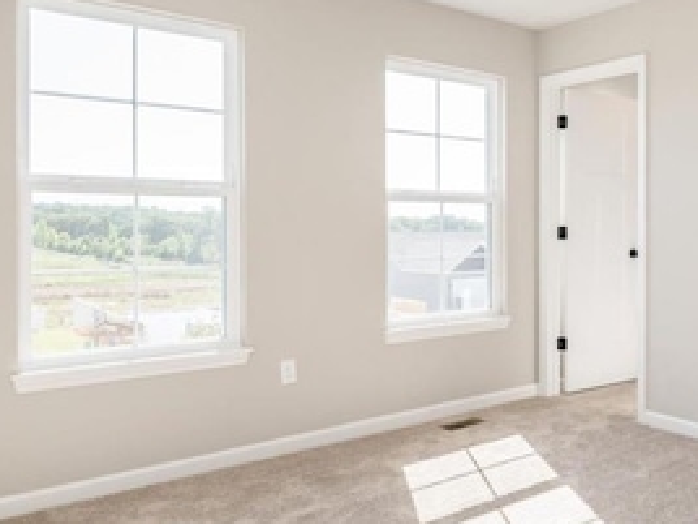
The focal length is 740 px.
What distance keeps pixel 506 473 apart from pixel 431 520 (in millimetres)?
632

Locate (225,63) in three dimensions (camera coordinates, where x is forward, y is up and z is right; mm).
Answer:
(3811, 989, -580)

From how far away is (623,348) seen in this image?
17.1 ft

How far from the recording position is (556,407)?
4.59 m

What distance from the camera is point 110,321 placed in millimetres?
3571

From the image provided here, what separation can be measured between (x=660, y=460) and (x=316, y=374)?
184 cm

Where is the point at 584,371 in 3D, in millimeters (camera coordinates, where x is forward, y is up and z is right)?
(4995, -772, 1671)

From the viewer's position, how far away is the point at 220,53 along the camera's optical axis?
380 centimetres

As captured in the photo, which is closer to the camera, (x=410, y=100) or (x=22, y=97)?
(x=22, y=97)

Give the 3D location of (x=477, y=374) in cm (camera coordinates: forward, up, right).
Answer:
(467, -72, 85)

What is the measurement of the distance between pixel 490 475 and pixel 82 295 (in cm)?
200

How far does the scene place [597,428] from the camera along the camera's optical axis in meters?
4.09

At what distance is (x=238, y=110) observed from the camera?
12.4 ft

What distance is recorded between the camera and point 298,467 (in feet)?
12.2

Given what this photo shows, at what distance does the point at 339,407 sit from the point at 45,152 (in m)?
1.92

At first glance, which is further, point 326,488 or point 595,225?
point 595,225

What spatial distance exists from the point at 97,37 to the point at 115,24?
109 mm

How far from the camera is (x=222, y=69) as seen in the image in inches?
150

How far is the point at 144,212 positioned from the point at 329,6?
147cm

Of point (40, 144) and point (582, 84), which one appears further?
point (582, 84)

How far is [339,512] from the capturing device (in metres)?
3.13

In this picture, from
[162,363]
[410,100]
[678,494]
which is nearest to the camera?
[678,494]

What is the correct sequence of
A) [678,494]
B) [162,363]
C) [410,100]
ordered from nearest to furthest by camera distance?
1. [678,494]
2. [162,363]
3. [410,100]
